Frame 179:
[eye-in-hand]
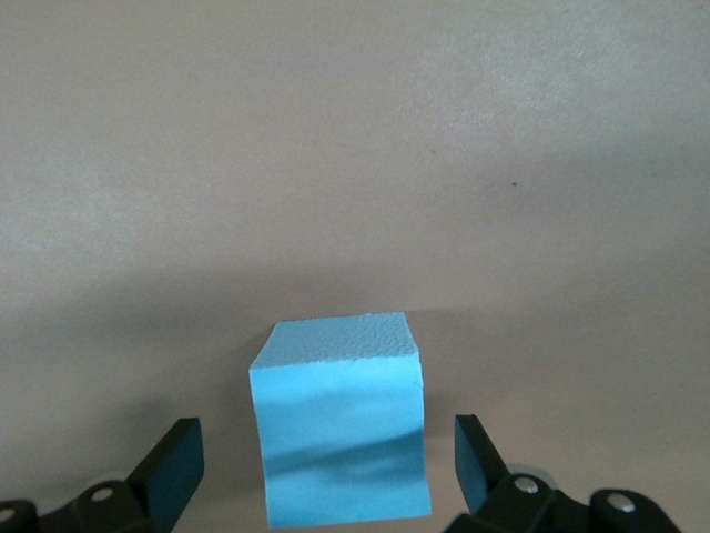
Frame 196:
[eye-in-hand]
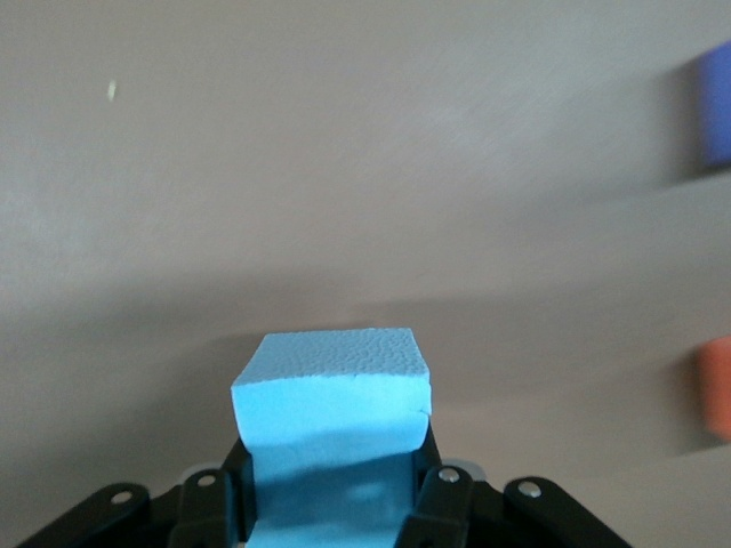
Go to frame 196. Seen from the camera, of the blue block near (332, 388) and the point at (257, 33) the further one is the point at (257, 33).
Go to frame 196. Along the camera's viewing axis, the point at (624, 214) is 24.9 cm out.
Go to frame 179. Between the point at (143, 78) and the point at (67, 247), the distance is 8.3 cm.
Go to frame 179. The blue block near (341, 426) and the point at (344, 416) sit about 0.4 cm from each other.
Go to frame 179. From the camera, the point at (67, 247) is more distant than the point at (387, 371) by 5.7 cm.
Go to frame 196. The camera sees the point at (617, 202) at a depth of 24.7 cm.
